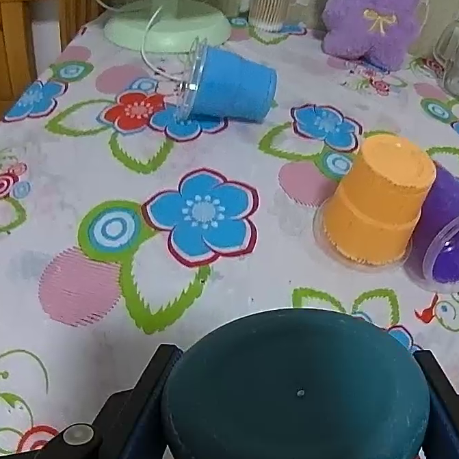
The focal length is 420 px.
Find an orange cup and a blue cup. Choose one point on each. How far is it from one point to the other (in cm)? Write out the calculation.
Orange cup: pixel (373, 212), depth ≈ 26.8 cm
Blue cup: pixel (224, 85), depth ≈ 34.5 cm
Offset across the image ≈ 16.0 cm
Depth offset = 34.5 - 26.8 = 7.7 cm
Straight-line distance = √(offset across the image² + depth offset²) = √(16.0² + 7.7²) = 17.8 cm
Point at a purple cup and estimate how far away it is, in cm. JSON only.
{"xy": [456, 261], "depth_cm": 32.1}
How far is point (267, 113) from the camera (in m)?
0.381
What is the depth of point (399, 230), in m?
0.276
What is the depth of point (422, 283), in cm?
30.7
